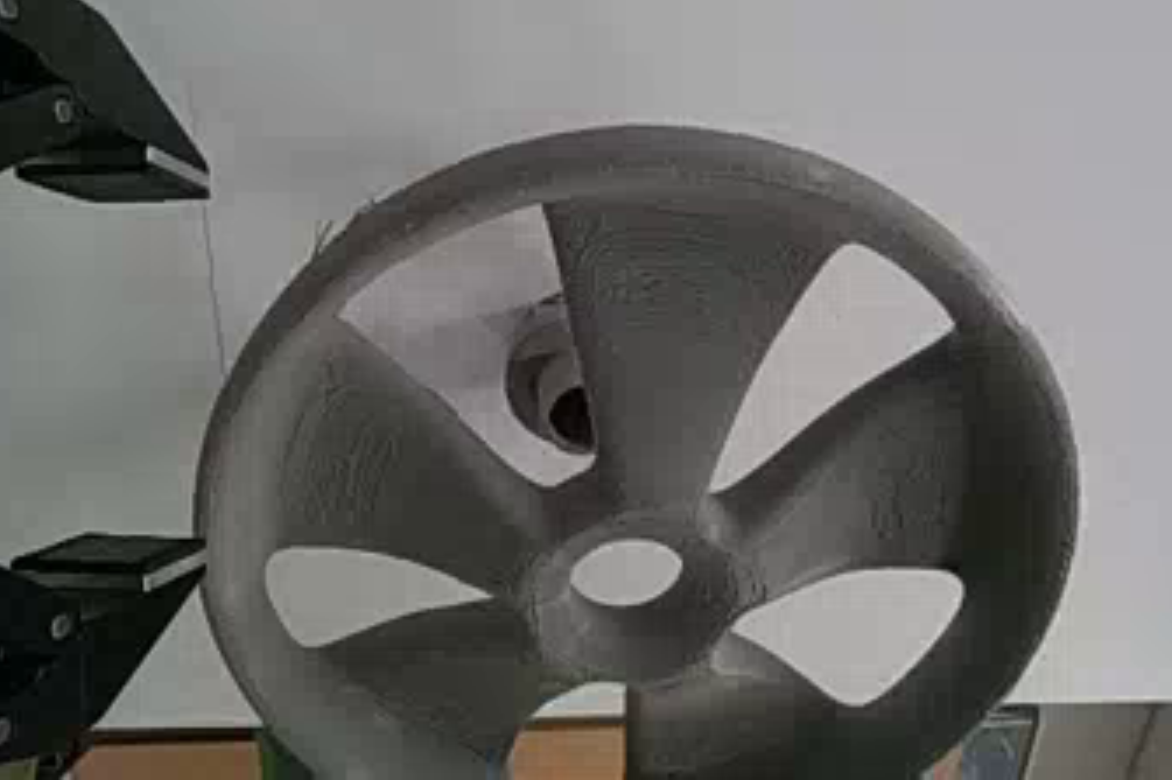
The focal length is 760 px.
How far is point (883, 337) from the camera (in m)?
0.45
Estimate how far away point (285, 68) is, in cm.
38.4
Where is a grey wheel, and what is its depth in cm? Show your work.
Location: (701, 218)
Opposite edges: (204, 452), (1072, 452)
Span in the image = 1072 - 204 = 868 px
Actual span ≈ 26.2 cm
Distance = focal length * actual span / span in the image = 760 * 26.2 / 868 = 22.9 cm
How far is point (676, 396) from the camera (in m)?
0.23
